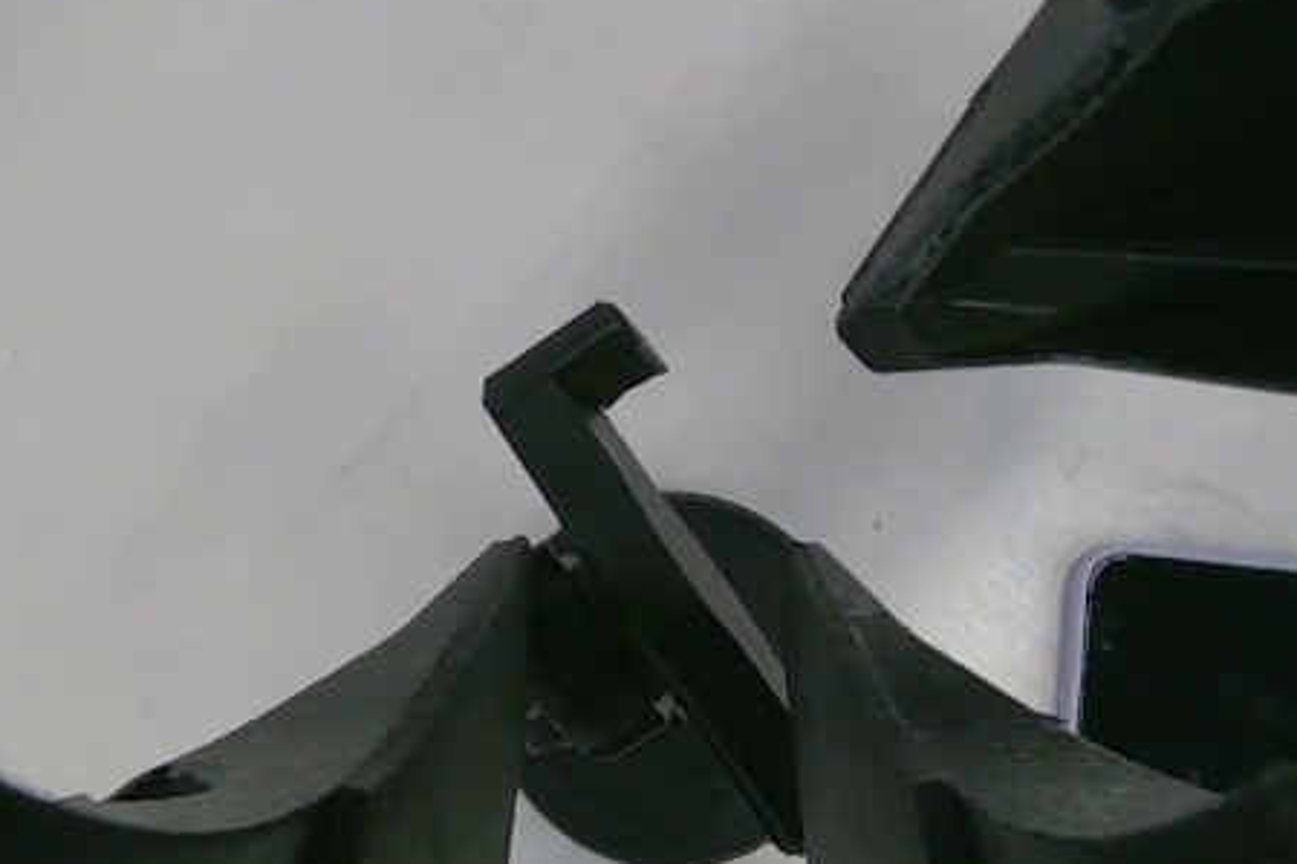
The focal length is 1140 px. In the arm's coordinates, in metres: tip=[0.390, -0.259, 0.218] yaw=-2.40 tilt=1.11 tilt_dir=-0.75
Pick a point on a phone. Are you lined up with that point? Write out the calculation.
Phone: pixel (1214, 671)
Spot straight below the gripper: (658, 567)
Offset right in the picture ≈ 0.129 m
Offset up in the picture ≈ -0.011 m
Picture right, in the arm's axes = (cos(yaw), sin(yaw)) = (cos(-2.40), sin(-2.40)) = (-0.737, -0.675)
Picture up, in the arm's axes = (-sin(yaw), cos(yaw)) = (0.675, -0.737)
Move = offset right * picture right + offset up * picture up = 0.129 * (-0.737, -0.675) + (-0.011) * (0.675, -0.737) = (-0.102, -0.079) m
Goal = tip + move = (0.390, -0.259) + (-0.102, -0.079) = (0.288, -0.338) m
Length of the move = sqrt((-0.102)^2 + (-0.079)^2) = 0.129 m
Lined up (within 0.02 m)? 0.129 >= 0.02, so no
